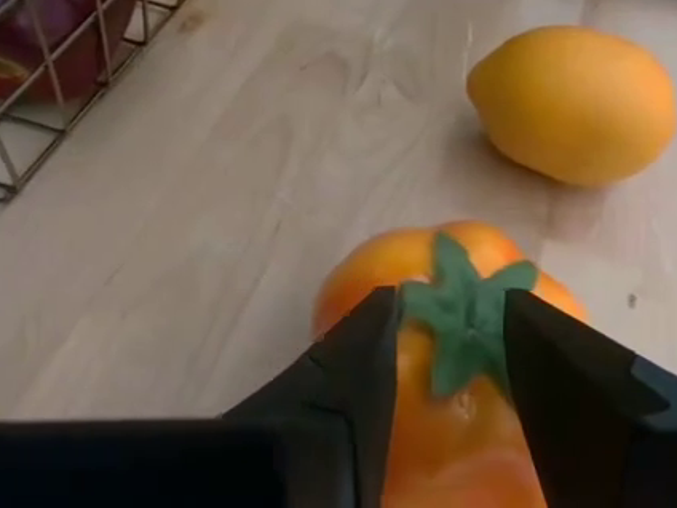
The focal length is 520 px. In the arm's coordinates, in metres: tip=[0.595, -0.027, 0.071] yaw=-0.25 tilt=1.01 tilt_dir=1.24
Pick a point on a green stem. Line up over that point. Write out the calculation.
Green stem: at (460, 317)
Spot straight below the gripper: (454, 314)
Gap right in the image ≈ 0.001 m
Gap up in the image ≈ 0.000 m
Image right, in the arm's axes = (cos(yaw), sin(yaw)) = (cos(-0.25), sin(-0.25)) = (0.969, -0.247)
Image up, in the arm's axes = (-sin(yaw), cos(yaw)) = (0.247, 0.969)
Move = gap right * image right + gap up * image up = 0.001 * (0.969, -0.247) + 0.000 * (0.247, 0.969) = (0.001, 0.000) m
Target = tip + move = (0.595, -0.027) + (0.001, 0.000) = (0.596, -0.027) m
Distance to move = sqrt(0.001^2 + 0.000^2) = 0.001 m
Lined up before moving (within 0.02 m)? 0.001 < 0.02, so yes
